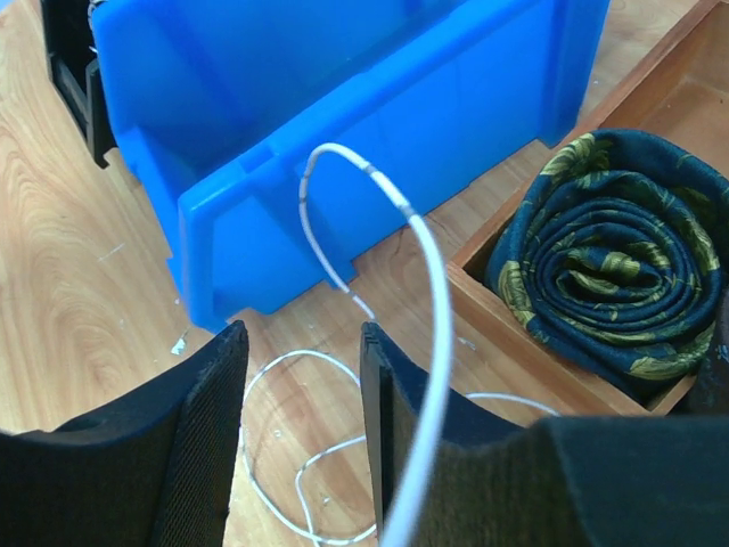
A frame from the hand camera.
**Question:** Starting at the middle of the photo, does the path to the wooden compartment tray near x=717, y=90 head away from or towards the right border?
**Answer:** Towards.

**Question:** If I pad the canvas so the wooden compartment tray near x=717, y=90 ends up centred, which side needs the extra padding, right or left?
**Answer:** Right.

